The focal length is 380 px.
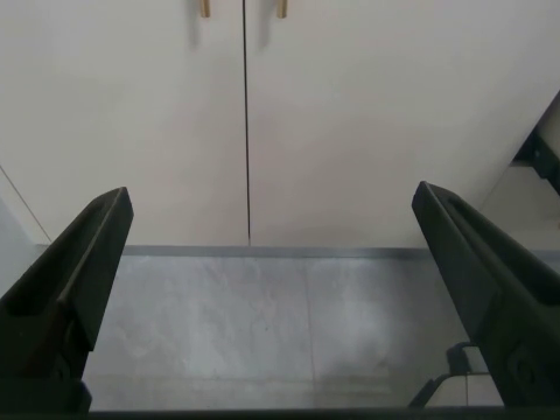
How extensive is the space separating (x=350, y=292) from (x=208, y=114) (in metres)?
0.47

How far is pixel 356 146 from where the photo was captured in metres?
0.56

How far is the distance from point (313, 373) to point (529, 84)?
529 millimetres

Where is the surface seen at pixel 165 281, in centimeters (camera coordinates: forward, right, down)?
(75.0, -23.2, 14.4)

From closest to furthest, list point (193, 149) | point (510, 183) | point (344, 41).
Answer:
point (344, 41), point (193, 149), point (510, 183)

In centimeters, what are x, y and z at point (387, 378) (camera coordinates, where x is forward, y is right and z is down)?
(66.8, 18.3, 28.9)

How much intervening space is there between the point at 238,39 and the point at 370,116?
0.20 m

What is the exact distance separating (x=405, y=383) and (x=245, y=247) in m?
0.38

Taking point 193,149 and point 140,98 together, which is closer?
point 140,98

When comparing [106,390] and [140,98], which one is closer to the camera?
[140,98]

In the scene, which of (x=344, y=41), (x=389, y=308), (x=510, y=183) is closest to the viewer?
(x=344, y=41)

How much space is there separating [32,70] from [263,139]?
29.8 cm

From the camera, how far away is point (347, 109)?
512 millimetres

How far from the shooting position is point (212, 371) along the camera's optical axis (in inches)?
25.41

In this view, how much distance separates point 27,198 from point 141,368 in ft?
1.12

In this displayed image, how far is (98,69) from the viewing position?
43.9 centimetres

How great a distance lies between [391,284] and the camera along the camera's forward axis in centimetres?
80.2

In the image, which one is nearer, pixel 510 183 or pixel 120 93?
pixel 120 93

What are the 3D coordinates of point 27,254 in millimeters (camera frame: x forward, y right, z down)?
(648, -455, 81)

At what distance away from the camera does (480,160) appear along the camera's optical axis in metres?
0.60

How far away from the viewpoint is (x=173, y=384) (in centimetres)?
62.6

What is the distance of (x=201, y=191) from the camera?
60.5cm

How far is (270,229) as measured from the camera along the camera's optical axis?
688 mm
